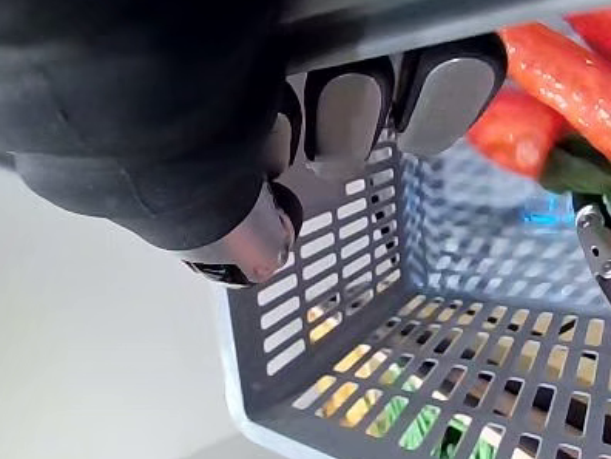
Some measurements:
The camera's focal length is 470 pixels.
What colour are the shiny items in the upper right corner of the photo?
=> Red-orange
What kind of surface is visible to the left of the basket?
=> A plain, pale surface is visible to the left of the basket.
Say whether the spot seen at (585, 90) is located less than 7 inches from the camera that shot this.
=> Nope.
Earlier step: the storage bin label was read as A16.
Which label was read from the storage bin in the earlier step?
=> A16
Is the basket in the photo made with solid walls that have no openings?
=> No, the basket has many slots in its sides and base.
